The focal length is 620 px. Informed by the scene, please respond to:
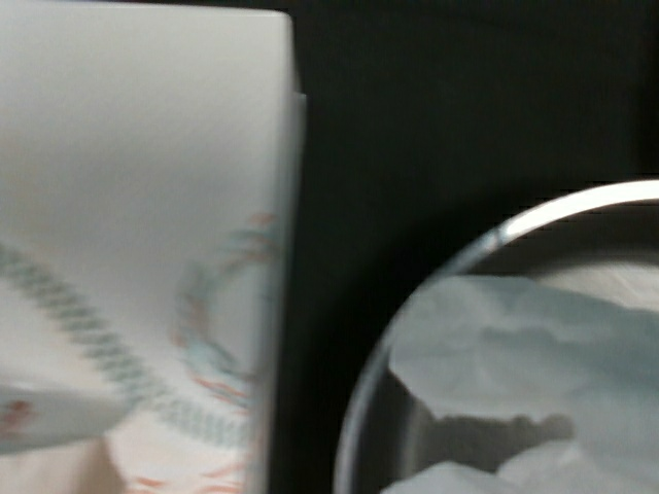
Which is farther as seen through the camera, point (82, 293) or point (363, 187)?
point (363, 187)

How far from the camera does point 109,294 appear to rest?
7.11 inches

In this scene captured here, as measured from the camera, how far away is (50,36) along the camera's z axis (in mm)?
180

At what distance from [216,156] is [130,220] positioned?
0.031m

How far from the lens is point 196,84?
0.180m

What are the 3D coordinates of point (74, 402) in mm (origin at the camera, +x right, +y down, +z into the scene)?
(-72, 44, 178)

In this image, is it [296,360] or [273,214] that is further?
[296,360]

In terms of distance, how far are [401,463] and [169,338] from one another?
129mm

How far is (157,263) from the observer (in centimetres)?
18.1

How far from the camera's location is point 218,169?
0.181 metres

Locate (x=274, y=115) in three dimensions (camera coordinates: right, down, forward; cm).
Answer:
(-1.6, -3.8, 18.1)

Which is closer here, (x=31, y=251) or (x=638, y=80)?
(x=31, y=251)

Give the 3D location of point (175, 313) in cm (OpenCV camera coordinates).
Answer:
(-4.5, 1.9, 18.1)

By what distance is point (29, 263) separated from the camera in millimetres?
180

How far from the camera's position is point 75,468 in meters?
0.185

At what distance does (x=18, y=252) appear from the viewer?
0.180 metres

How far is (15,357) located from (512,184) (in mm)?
196

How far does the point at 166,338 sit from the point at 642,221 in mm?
190

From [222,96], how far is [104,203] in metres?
0.046

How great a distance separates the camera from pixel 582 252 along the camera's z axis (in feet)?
0.859

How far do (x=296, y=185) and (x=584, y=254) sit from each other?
0.407 feet
